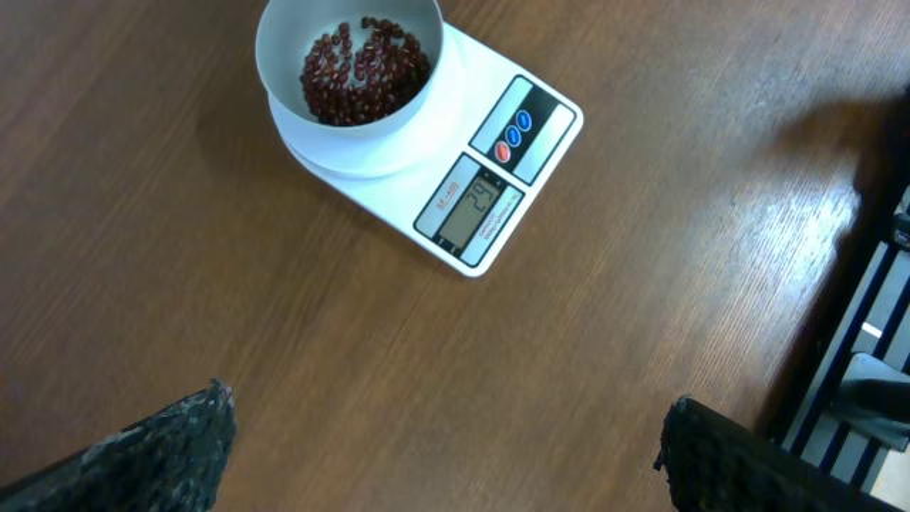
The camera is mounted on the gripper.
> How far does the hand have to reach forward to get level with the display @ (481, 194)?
25.1 cm more.
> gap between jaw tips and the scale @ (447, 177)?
Around 25.7 cm to the scale @ (447, 177).
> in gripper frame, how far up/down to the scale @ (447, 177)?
You'd move 2.3 cm down.
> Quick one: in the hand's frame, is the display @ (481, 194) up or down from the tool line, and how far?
The gripper should go 3.5 cm down.
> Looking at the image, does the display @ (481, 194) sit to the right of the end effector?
yes
